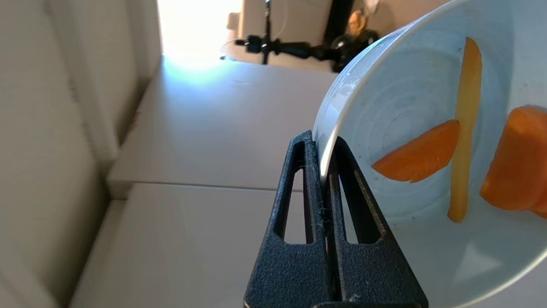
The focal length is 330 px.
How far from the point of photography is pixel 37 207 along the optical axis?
1.050 ft

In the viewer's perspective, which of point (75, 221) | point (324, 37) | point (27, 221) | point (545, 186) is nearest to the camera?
point (545, 186)

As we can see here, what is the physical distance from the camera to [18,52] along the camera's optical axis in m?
0.28

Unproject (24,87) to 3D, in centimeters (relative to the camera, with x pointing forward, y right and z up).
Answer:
(29.2, -21.4, 5.7)

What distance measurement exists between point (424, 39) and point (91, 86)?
36.2cm

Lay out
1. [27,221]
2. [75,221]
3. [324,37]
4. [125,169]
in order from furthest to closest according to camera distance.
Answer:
[324,37]
[125,169]
[75,221]
[27,221]

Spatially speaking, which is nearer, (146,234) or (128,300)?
(128,300)

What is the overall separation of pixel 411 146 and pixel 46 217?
348mm

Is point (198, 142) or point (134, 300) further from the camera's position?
point (198, 142)

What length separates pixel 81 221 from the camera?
403mm

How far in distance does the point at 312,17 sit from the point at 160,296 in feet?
6.45

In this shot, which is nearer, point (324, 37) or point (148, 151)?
point (148, 151)

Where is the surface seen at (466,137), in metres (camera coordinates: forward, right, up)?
(0.171, 0.102, 0.009)

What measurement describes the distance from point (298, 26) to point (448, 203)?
2021 millimetres

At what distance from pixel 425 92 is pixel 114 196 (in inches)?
16.53

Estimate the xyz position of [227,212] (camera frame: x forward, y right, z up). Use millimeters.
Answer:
(439, -62, -77)

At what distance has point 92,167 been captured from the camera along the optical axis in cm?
42.9

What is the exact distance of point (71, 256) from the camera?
1.260ft

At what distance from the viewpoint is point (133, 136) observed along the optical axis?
1.678ft

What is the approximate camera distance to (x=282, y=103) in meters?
0.65

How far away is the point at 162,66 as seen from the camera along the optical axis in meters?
0.67

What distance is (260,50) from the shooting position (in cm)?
154.2

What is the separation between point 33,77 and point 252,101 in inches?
14.56
